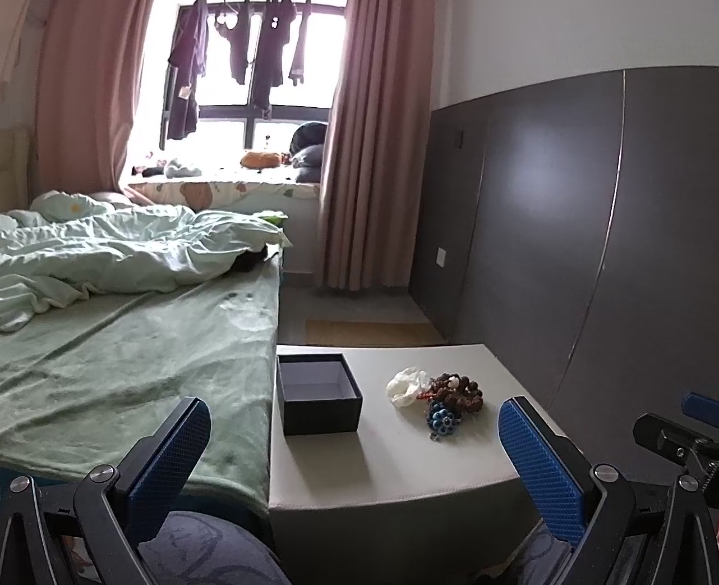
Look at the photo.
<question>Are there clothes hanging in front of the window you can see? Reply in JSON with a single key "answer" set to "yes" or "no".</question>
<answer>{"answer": "yes"}</answer>
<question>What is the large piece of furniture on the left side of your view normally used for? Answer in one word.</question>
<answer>Sleeping</answer>
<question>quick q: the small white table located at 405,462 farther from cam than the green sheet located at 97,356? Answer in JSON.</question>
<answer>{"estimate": false}</answer>
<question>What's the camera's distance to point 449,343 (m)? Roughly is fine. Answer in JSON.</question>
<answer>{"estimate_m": 1.6}</answer>
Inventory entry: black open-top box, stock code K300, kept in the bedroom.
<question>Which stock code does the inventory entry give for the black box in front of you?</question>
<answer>Stock code K300</answer>
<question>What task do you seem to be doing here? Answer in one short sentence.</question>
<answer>I seem to be about to put the beaded items into the open black box.</answer>
